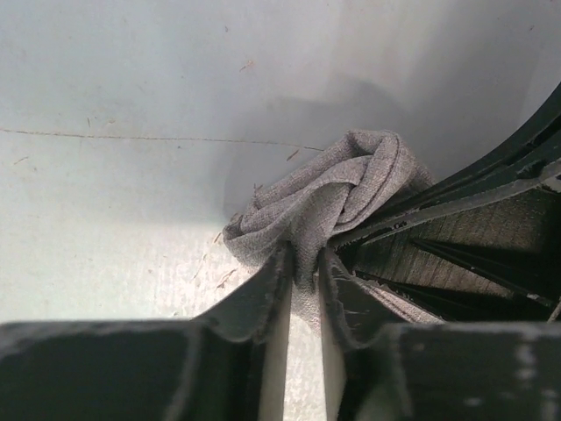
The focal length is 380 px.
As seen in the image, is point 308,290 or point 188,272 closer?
point 308,290

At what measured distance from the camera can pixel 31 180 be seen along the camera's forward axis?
138mm

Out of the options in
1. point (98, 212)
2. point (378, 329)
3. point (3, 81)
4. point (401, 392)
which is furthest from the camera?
point (98, 212)

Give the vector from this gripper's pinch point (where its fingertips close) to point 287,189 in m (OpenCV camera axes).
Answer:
(-0.007, -0.027, 0.003)

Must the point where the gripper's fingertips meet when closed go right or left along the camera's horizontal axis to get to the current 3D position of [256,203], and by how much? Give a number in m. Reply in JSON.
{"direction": "left", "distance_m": 0.020}

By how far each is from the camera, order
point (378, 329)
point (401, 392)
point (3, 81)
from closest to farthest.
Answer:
1. point (401, 392)
2. point (378, 329)
3. point (3, 81)

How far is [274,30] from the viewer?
0.135 m

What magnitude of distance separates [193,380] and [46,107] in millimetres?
128

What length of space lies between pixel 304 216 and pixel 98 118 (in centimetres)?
7.9

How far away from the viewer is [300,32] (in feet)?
0.447

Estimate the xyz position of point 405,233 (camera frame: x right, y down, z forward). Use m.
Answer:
(0.046, 0.008, 0.134)

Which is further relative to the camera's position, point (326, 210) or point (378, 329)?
point (326, 210)

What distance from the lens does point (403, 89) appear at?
151mm

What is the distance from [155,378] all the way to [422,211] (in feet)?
0.376

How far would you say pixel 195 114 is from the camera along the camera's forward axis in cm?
14.0

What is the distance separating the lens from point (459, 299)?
0.449 ft

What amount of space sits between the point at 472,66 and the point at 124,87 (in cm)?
13.7

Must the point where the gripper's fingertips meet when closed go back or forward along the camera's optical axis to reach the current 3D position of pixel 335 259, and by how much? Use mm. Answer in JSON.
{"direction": "back", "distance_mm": 25}

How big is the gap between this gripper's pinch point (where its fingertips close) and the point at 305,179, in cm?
3.1

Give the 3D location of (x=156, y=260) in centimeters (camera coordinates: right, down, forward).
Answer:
(-5.0, 2.1, 15.8)

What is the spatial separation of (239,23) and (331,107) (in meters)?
0.045

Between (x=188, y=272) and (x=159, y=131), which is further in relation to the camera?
(x=188, y=272)

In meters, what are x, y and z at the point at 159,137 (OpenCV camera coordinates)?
(-0.044, -0.027, 0.141)

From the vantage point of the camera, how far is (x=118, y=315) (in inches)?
6.45

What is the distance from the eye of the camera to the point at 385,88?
150mm

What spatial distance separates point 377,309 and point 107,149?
10.9 centimetres

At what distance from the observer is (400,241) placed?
0.446 ft
